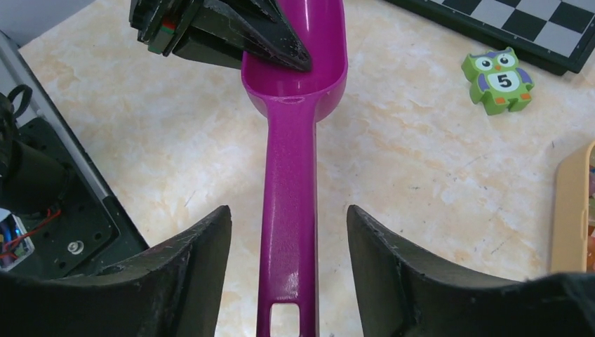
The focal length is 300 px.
Query: What is the projected distance from the fingertips to the magenta plastic scoop at <296, 97> along the approach direction in millimetres? A rough figure will do. Return JSON.
Result: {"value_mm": 40}
Query: Which direction and how far sideways to align the fingertips with the magenta plastic scoop at <296, 97> in millimetres? A rough figure will do. Return JSON. Positive means left.
Result: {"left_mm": -3}
Query: How far are the pincers' tips from the tan tray at <571, 233> in millimetres? A rough figure will do. Return JSON.
Result: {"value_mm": 238}
Query: left or right for the small green owl block at <502, 84>
Return JSON.
Result: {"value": "right"}
